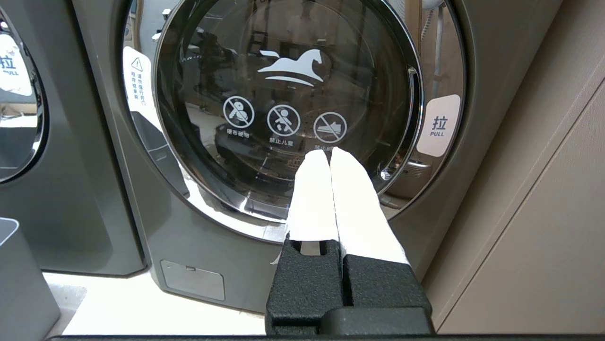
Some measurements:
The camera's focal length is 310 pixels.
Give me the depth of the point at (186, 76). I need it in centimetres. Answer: 47.5 cm
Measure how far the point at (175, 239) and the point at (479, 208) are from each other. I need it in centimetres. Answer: 63.5 cm
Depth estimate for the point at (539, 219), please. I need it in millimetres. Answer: 514 mm
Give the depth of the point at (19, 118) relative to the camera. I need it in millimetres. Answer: 568 mm
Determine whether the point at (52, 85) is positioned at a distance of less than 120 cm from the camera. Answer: yes
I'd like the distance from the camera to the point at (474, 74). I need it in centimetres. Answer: 42.5 cm
